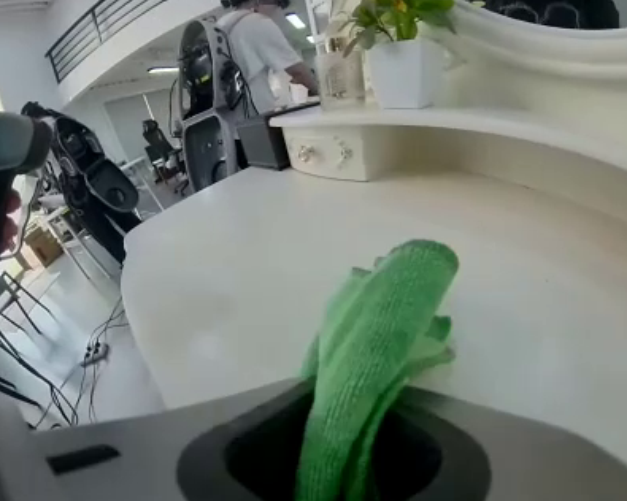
Guess how far the point at <530, 403> is from the lens. Use a full sentence.
The point at <530, 403> lies at roughly 8 cm from the camera.

Tell me how far it is between the point at <138, 284> and the point at <138, 378>. Use a full sentence.
The vector from the point at <138, 284> to the point at <138, 378> has a length of 121 cm.

I need the actual distance from the point at <535, 135> to the point at <491, 330>, not the on-screen one. Use a full sentence.
Between the point at <535, 135> and the point at <491, 330>, the distance is 15 cm.

How far does the camera sit from the point at <388, 376>? Use a full sentence.
The camera is separated from the point at <388, 376> by 7 cm.

The point at <491, 330> and the point at <443, 64>: which of them is farther from the lens? Use a full sentence.
For the point at <491, 330> versus the point at <443, 64>, the deeper object is the point at <443, 64>.

Along the camera's viewing axis, how much farther is the point at <138, 378> than the point at <535, 135>? Use a full sentence.
The difference in camera distance, the point at <138, 378> minus the point at <535, 135>, is 87 cm.

Next, the distance between the point at <388, 376> and the point at <530, 403>. Use a full sentence.
The 3D distance between the point at <388, 376> and the point at <530, 403> comes to 9 cm.

